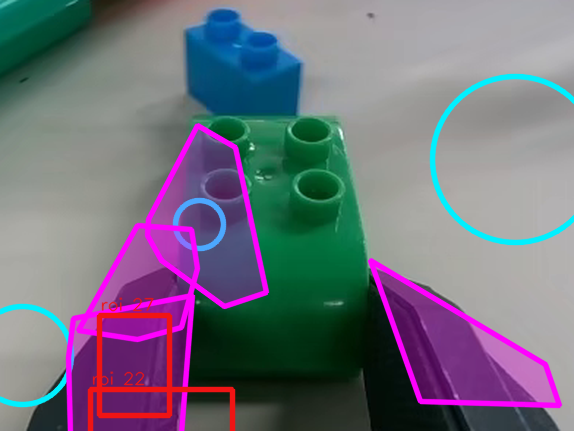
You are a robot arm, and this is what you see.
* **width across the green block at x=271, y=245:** 32mm
